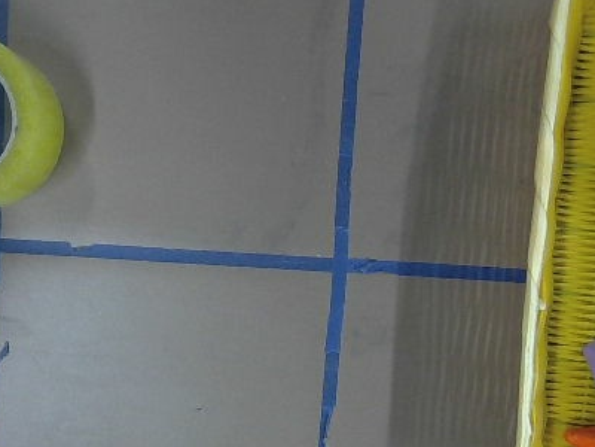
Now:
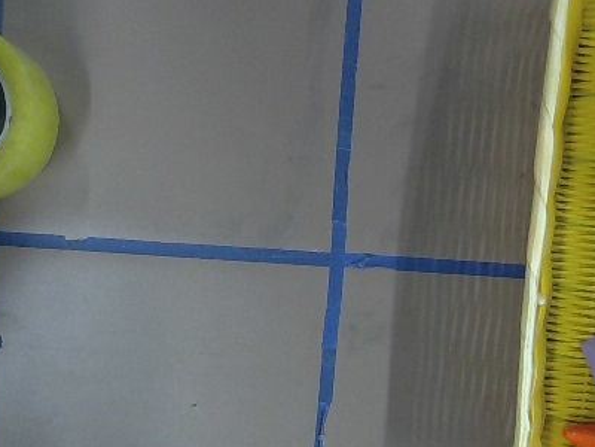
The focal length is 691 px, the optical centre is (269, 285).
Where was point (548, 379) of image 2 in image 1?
[549, 382]
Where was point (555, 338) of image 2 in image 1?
[556, 342]
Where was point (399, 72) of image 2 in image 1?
[400, 79]
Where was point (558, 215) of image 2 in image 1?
[559, 220]
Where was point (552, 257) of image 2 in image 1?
[553, 261]
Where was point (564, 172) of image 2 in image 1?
[565, 177]
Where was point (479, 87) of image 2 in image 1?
[480, 93]
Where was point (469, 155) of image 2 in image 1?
[470, 161]
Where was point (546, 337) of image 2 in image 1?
[547, 341]
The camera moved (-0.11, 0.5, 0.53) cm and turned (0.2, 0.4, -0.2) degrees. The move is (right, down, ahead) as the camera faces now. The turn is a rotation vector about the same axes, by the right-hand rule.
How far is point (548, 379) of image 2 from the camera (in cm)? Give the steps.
In image 1: (549, 382)
Lens distortion: small
With the camera's turn undone = (549, 382) rotated by (-0.2, -0.4, 0.2) degrees = (543, 385)
Parallax in y = 385 − 379 = 6 px, too small to triangulate
Depth ≈ 47.1 cm
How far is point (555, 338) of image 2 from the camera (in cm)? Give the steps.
In image 1: (556, 342)
Lens distortion: small
With the camera's turn undone = (556, 342) rotated by (-0.2, -0.4, 0.2) degrees = (550, 345)
Parallax in y = 345 − 338 = 7 px, too small to triangulate
Depth ≈ 47.0 cm
